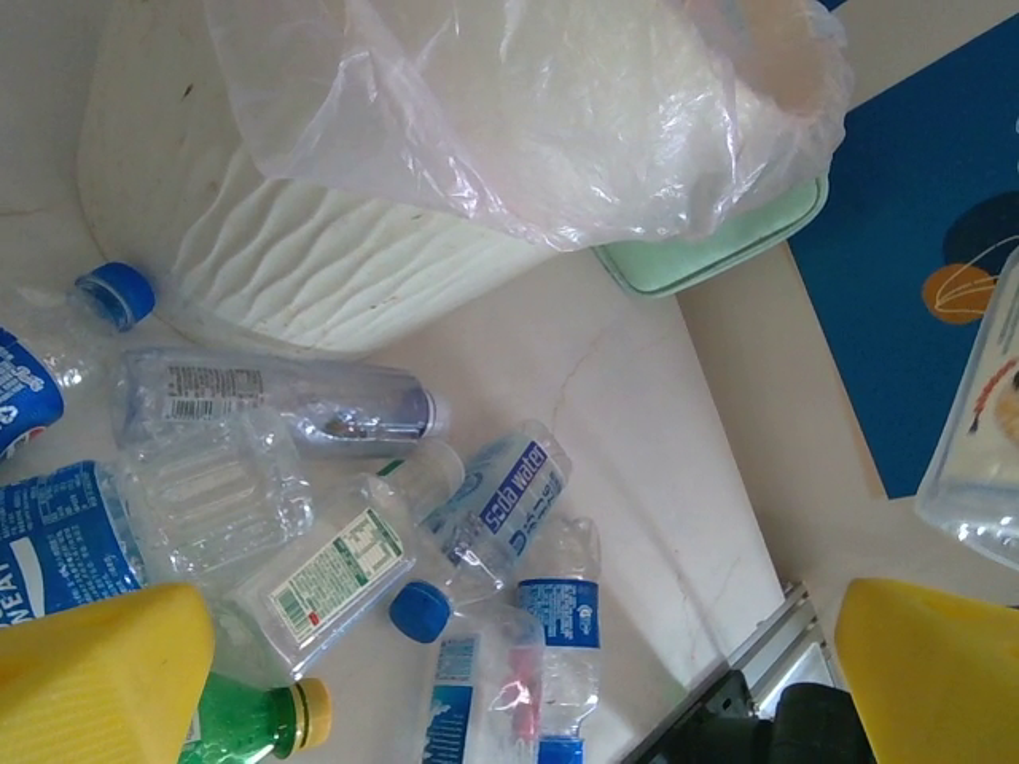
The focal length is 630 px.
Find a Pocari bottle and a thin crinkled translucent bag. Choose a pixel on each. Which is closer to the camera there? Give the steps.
Pocari bottle: pixel (480, 534), depth ≈ 37.1 cm
Thin crinkled translucent bag: pixel (564, 123), depth ≈ 16.6 cm
Comparison: 16.6 < 37.1
Closer: thin crinkled translucent bag
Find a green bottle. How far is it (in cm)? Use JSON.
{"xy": [242, 723], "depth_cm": 25.7}
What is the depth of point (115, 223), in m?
0.305
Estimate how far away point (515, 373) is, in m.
0.523
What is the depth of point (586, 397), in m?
0.580
